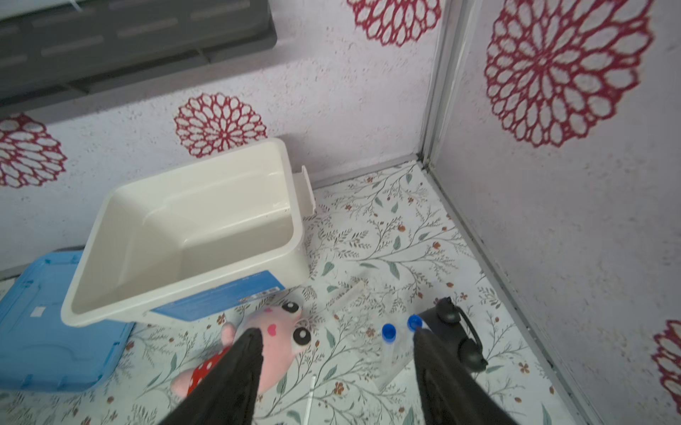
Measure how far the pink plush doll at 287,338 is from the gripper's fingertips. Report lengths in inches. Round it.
The gap is 12 inches.

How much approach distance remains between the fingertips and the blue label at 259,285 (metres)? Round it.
Something like 0.24 metres.

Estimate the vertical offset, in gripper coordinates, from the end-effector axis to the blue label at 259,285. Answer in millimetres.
In the end effector's frame, the vertical correction needed to align with the blue label at 259,285 is 200 millimetres down.

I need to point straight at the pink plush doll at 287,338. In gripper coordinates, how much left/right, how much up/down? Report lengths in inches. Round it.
It's 3 inches left and 9 inches down in the gripper's frame.

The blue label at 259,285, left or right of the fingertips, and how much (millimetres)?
For the blue label at 259,285: 128 millimetres left.

